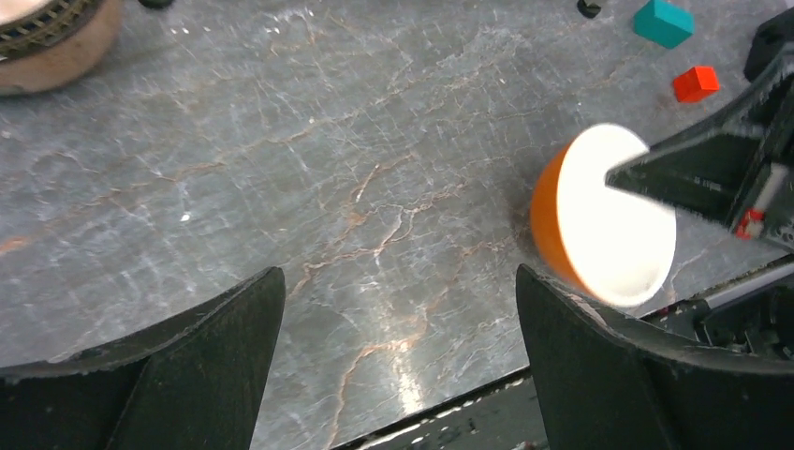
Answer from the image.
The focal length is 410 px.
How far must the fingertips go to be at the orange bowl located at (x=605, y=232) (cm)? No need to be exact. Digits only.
22
